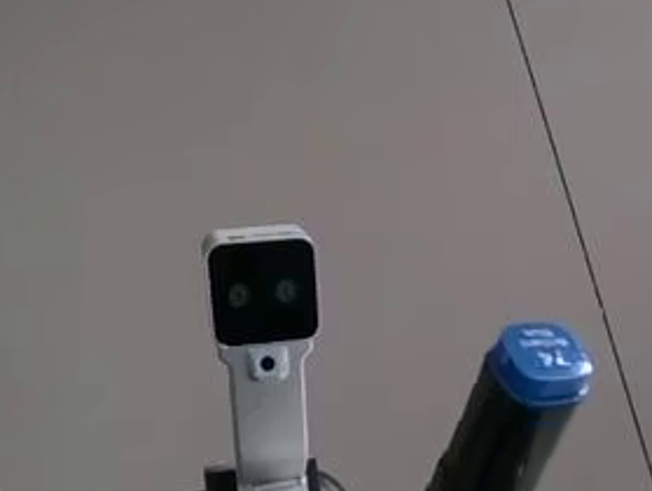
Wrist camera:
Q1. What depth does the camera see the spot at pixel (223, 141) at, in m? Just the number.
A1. 1.453

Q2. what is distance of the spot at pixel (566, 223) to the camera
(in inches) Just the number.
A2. 57.5

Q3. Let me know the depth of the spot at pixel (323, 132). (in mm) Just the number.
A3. 1457

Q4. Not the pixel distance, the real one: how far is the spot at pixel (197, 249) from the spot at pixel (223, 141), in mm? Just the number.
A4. 170

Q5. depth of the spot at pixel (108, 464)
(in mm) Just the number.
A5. 1451

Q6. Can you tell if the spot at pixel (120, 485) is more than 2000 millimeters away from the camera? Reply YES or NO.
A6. NO

